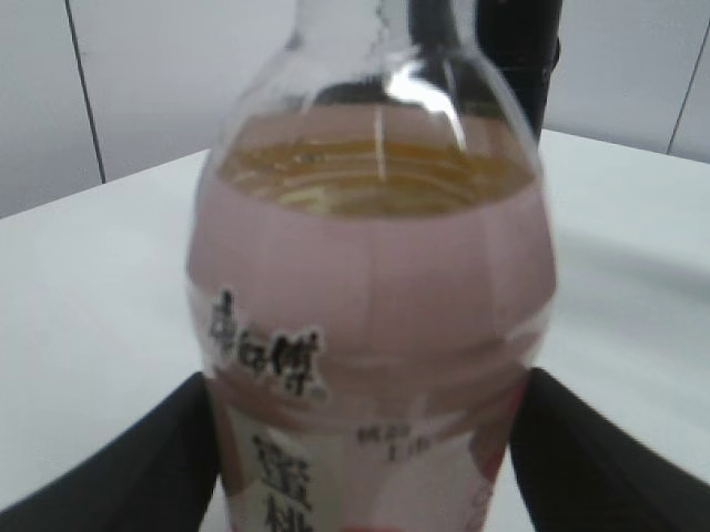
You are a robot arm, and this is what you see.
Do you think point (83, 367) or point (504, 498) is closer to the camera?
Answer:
point (504, 498)
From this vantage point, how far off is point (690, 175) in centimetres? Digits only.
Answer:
52.4
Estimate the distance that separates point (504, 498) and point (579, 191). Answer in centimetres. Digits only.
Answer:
33.9
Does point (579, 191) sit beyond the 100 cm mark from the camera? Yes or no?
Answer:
No
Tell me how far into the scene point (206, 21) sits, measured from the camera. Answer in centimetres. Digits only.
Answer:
57.8
